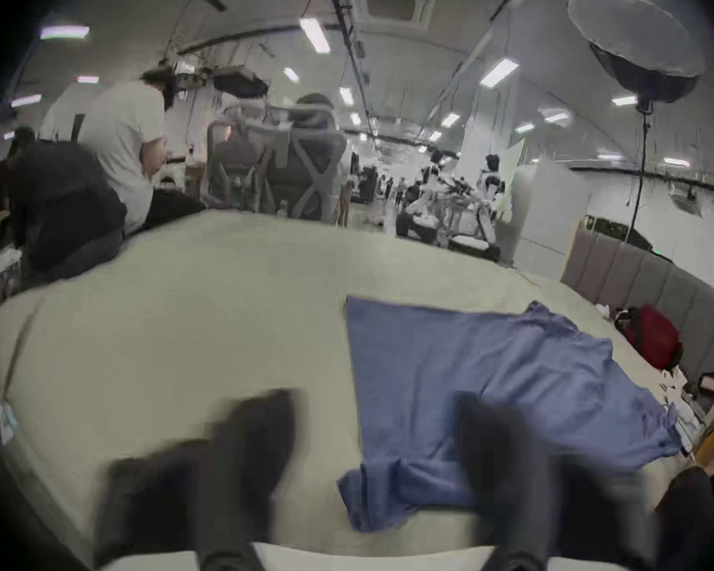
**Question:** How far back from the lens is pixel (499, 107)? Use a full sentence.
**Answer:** Measured from the camera, pixel (499, 107) is 413.5 cm away.

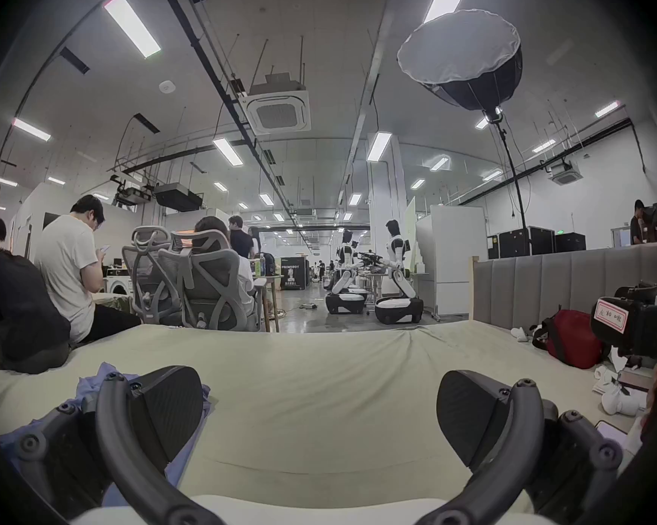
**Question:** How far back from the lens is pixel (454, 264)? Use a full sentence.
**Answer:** Measured from the camera, pixel (454, 264) is 292.9 cm away.

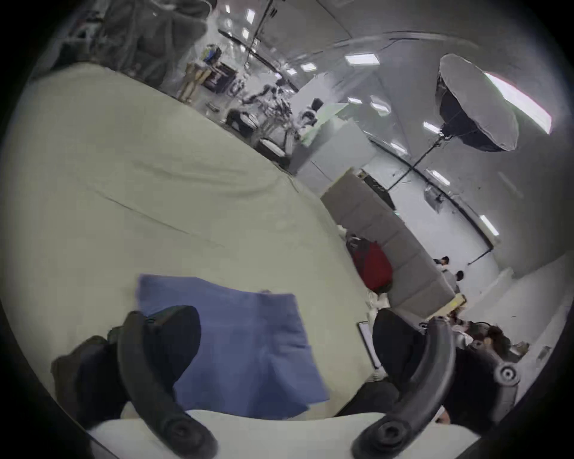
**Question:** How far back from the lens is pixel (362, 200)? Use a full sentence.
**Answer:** Measured from the camera, pixel (362, 200) is 106.2 cm away.

